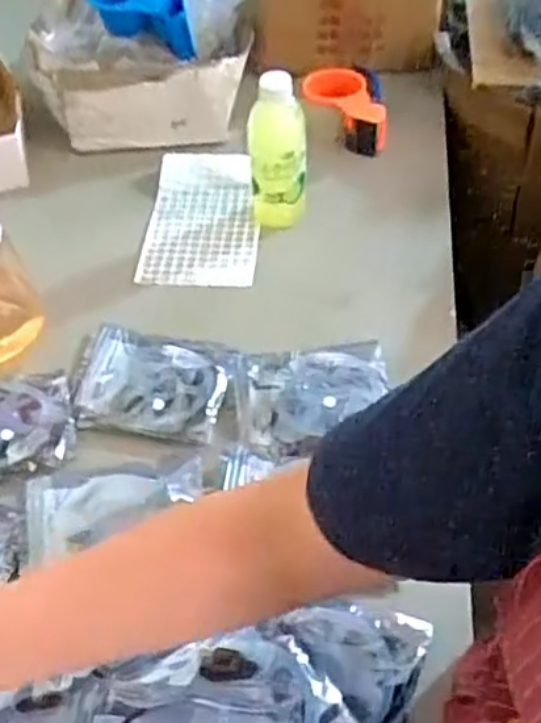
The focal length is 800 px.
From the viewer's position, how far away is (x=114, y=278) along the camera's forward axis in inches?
33.09

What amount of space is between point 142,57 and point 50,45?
117mm

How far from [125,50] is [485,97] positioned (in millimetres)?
461

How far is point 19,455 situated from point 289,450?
236 mm

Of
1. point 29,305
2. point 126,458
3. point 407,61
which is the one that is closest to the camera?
point 126,458

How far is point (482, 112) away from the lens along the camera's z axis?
98.5 cm

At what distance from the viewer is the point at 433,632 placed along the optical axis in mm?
566

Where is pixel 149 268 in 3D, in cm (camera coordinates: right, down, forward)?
(-13.1, -9.9, 86.6)

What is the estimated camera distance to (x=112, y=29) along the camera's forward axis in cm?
109.1

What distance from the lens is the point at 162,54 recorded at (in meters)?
0.999

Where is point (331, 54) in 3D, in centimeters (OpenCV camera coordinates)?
(8.3, -42.1, 113.1)

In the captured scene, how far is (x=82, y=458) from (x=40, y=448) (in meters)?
0.039

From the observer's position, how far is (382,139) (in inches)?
40.02

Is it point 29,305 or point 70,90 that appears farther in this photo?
point 70,90

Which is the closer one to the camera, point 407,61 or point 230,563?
point 230,563

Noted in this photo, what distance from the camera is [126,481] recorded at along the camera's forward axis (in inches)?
24.89

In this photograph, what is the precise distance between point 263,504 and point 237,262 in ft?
1.577

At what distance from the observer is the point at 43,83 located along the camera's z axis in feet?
3.274

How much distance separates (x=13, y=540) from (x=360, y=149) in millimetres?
662

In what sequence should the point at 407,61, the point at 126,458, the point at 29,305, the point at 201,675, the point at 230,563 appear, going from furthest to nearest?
the point at 407,61
the point at 29,305
the point at 126,458
the point at 201,675
the point at 230,563

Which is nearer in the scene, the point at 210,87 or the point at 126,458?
the point at 126,458

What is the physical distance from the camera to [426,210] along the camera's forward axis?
1010 millimetres

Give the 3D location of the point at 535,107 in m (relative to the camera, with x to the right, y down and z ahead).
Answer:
(0.312, -0.299, 0.973)
